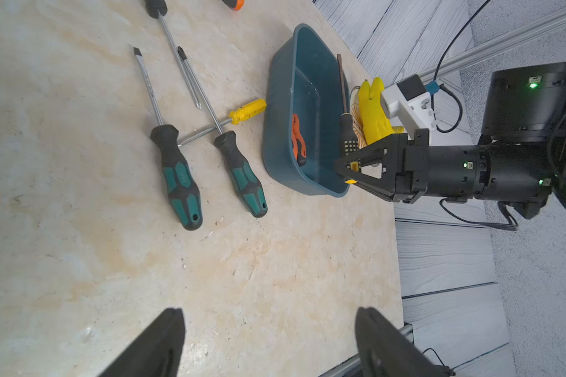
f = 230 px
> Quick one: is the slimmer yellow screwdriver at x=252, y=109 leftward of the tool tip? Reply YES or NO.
YES
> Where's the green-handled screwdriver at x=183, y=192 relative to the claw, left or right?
Left
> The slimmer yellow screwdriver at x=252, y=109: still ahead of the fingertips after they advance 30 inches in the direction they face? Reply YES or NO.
NO
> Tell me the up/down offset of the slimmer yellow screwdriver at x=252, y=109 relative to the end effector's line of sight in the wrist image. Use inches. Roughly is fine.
1 inch up
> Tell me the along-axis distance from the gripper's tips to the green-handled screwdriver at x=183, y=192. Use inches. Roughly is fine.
About 5 inches
